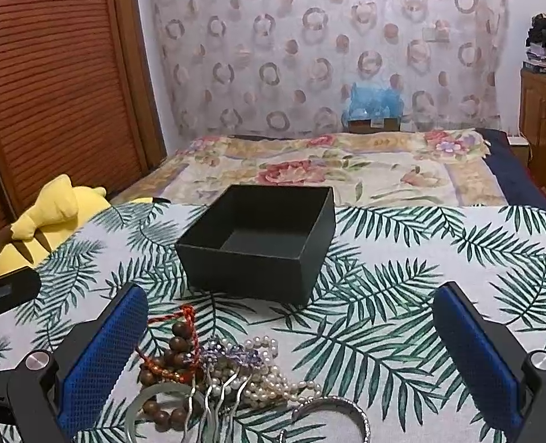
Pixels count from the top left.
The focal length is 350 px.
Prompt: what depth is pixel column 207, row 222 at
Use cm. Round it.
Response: Around 38 cm

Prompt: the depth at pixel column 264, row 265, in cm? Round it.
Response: Around 30 cm

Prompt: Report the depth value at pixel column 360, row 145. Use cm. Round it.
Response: Around 140 cm

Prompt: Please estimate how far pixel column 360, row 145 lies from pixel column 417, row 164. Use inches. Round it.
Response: Around 11 in

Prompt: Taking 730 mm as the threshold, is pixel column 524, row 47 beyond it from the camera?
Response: Yep

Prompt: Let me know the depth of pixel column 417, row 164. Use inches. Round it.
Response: Around 47 in

